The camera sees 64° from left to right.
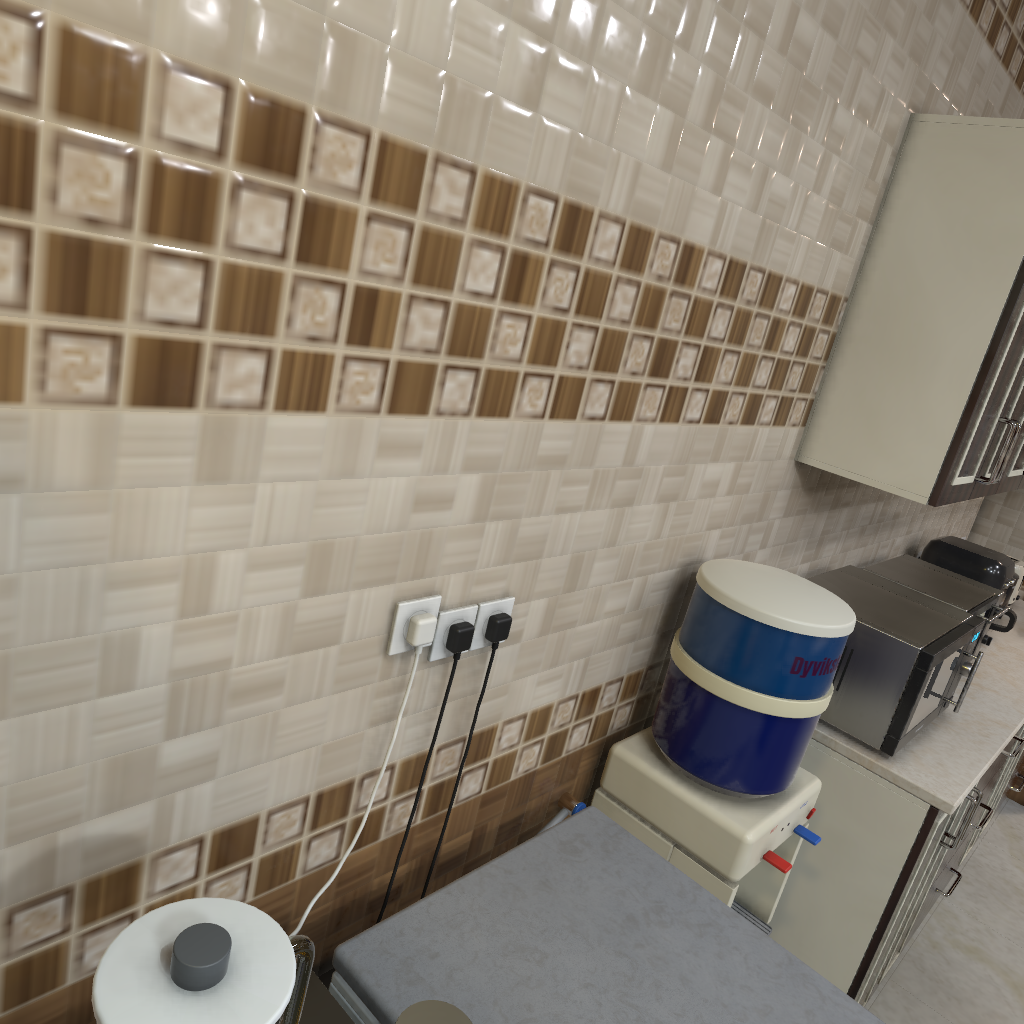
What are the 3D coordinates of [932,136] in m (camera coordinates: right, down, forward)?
(0.908, -0.811, 1.763)

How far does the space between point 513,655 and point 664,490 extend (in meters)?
0.453

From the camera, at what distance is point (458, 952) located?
3.921 ft

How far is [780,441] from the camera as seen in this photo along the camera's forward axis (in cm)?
192.0

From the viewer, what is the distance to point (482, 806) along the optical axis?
153.7cm

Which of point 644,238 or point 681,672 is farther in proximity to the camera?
point 681,672

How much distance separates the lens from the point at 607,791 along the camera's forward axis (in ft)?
5.820

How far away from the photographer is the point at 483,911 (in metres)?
1.281

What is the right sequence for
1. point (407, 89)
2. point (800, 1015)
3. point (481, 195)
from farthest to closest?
1. point (800, 1015)
2. point (481, 195)
3. point (407, 89)

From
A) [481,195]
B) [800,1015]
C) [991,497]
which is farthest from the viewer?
[991,497]

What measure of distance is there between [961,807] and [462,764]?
159.0cm

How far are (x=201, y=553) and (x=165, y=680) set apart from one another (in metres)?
0.157

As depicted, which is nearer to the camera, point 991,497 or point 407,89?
point 407,89

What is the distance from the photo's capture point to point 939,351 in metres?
1.781

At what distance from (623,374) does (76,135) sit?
0.882 meters

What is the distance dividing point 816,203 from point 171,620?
142.5 centimetres

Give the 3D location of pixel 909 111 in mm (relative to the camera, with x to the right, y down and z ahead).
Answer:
(869, -875, 1783)

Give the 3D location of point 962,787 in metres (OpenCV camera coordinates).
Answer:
(1.052, 0.644, 1.906)

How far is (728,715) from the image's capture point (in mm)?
1599

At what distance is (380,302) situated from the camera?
95.6cm

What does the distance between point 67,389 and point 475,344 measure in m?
0.511

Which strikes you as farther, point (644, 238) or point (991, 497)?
point (991, 497)

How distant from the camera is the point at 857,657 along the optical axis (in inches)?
77.84
